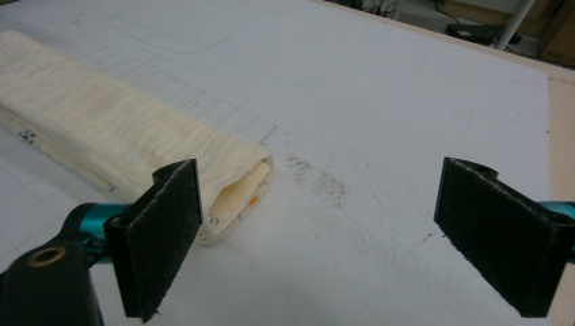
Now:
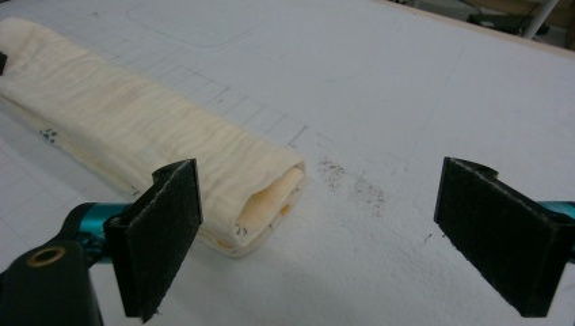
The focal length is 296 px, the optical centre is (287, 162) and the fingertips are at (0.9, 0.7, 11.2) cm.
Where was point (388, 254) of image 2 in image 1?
[346, 239]
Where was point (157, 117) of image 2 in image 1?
[136, 120]
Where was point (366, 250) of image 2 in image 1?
[327, 236]
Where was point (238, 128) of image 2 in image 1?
[211, 128]
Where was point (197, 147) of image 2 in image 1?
[173, 147]
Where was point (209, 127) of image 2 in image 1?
[183, 126]
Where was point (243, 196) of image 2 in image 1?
[216, 188]
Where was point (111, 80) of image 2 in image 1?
[91, 84]
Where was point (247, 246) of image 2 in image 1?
[218, 234]
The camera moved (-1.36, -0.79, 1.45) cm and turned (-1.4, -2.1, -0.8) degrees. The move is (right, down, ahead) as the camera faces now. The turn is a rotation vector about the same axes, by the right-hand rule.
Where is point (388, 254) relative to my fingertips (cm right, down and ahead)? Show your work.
Match in image 1: (346, 239)
Lens distortion: small
Corrected for the turn = (346, 239) rotated by (1.4, 2.1, 0.8) degrees = (356, 233)
Shift in x = 356 - 388 = -32 px
Pixels from centre = 356 - 287 = 69 px
Depth = (focal length · move right - pixels from centre · move ahead) / shift = (296 · (-1.36) - 69 · 1.45) / (-32) = (-402.56 - 100.05) / (-32) = -502.61 / (-32) = 15.7 cm
Right of the camera = (x - centre x) · depth / focal length = (388 - 287) · 15.7 / 296 = 5.4 cm
Down from the camera = (y - centre y) · depth / focal length = (254 - 162) · 15.7 / 296 = 4.9 cm
From the fingertips = (right, down, depth) - fingertips = (5.4, 4.9, 15.7) - (0.9, 0.7, 11.2) = (4.5, 4.2, 4.5) cm
Would closing now pinch that exact spot? no
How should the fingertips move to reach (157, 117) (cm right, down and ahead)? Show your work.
Match in image 1: (136, 120)
Lens distortion: small
Corrected for the turn = (136, 120) rotated by (1.4, 2.1, 0.8) degrees = (150, 111)
Shift in x = 150 - 157 = -7 px, too small to triangulate
Depth ≈ 18.8 cm
Right of the camera = (x - centre x) · depth / focal length = (157 - 287) · 18.8 / 296 = -8.3 cm
Down from the camera = (y - centre y) · depth / focal length = (117 - 162) · 18.8 / 296 = -2.9 cm
From the fingertips = (right, down, depth) - fingertips = (-8.3, -2.9, 18.8) - (0.9, 0.7, 11.2) = (-9.2, -3.6, 7.6) cm
Would closing now pinch that exact spot? no
